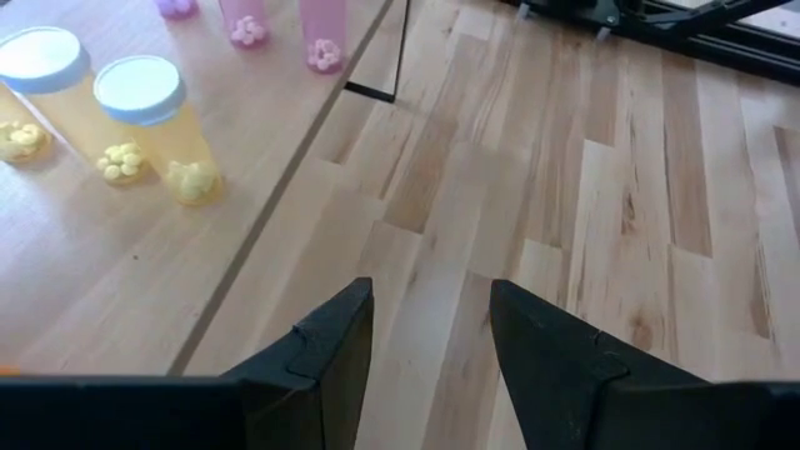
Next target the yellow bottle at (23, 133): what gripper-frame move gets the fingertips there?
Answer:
18.0 cm to the left, 3.4 cm up and 8.6 cm forward
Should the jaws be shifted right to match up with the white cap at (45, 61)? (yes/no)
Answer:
No
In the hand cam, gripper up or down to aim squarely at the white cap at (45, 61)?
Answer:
Up
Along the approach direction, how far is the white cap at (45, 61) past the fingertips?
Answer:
About 4.6 cm
